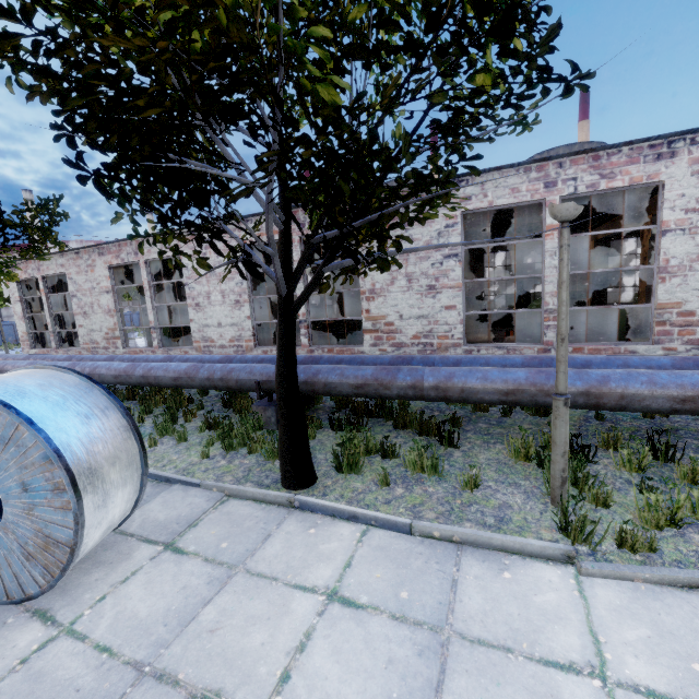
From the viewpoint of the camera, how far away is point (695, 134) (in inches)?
249

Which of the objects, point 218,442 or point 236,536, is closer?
point 236,536

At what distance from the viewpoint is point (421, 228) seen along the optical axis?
27.7 feet

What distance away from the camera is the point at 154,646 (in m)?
2.73

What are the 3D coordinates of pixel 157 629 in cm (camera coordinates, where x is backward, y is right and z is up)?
(-287, -157, -230)

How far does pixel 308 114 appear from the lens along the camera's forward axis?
8.09 ft

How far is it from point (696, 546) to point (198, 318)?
480 inches

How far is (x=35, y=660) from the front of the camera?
2.69 metres

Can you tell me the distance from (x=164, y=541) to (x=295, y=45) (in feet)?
15.8

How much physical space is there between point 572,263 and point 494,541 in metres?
18.4

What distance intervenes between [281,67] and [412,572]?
14.9 feet

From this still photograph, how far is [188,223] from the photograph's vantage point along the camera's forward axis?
3.02 metres

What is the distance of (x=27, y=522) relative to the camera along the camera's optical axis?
3.05 meters

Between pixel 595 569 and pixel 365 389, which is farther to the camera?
pixel 365 389

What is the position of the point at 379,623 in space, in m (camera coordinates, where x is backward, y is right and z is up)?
(-2.79, 0.24, -2.18)

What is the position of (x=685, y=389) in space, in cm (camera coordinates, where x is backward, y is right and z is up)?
(-437, 420, -50)

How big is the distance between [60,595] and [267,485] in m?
2.32

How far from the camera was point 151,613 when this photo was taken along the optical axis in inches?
119

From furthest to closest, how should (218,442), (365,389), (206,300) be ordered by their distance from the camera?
(206,300)
(218,442)
(365,389)

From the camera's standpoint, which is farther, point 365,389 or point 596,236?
point 596,236

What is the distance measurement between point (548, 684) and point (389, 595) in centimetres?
121

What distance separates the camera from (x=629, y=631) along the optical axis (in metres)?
2.58

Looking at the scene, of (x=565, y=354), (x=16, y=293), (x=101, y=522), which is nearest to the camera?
(x=101, y=522)
